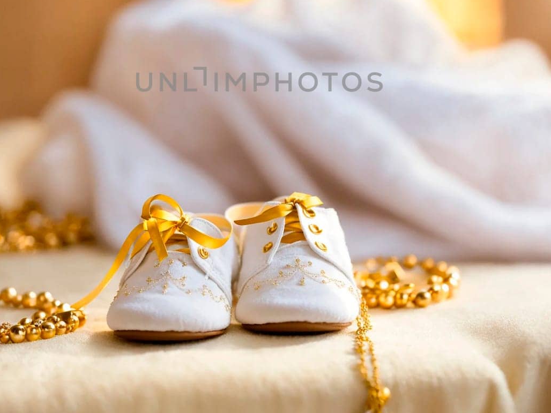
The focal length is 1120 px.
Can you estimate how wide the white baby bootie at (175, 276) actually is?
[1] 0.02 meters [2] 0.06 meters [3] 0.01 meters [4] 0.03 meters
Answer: 2
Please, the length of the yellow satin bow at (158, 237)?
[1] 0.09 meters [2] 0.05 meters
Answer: 1
